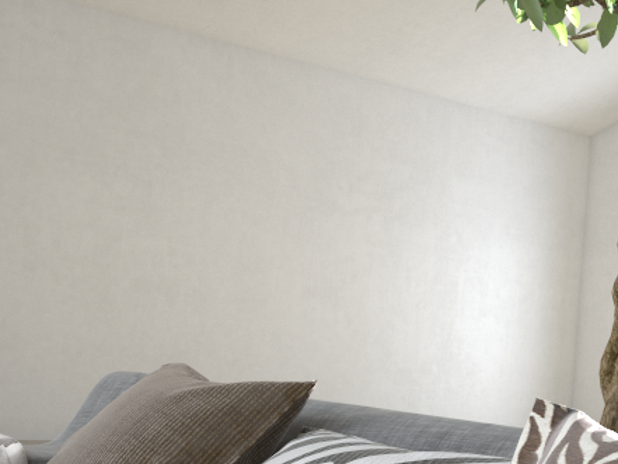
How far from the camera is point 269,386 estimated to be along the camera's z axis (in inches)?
71.5

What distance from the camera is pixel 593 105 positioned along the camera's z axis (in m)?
10.6

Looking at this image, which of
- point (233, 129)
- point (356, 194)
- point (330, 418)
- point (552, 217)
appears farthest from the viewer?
point (552, 217)

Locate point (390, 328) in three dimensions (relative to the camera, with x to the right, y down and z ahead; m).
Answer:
(0.64, 0.76, 9.68)

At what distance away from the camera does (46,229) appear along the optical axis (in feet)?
26.2

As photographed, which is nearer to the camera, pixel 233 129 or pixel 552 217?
pixel 233 129

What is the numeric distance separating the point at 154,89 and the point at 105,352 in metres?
1.78

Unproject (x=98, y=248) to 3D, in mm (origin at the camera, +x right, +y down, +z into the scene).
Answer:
(-1349, 116, 8194)

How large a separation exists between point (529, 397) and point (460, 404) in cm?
83

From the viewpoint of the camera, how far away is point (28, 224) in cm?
791

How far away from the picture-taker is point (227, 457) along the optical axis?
5.86 feet

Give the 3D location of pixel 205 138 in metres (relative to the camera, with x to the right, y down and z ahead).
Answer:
(-0.70, -0.64, 8.70)

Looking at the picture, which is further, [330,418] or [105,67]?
[105,67]

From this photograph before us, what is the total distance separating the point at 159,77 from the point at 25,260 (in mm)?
1539

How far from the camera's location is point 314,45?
29.6ft

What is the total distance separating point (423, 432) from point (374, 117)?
26.2ft

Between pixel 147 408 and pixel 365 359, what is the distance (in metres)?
7.68

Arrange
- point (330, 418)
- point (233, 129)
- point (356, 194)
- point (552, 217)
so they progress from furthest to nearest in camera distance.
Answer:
point (552, 217) → point (356, 194) → point (233, 129) → point (330, 418)

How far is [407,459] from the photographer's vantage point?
4.85ft

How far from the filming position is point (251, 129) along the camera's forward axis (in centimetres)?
892

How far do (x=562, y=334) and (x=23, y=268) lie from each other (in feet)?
16.6

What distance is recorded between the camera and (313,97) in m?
9.26

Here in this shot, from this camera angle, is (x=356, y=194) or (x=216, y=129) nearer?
(x=216, y=129)
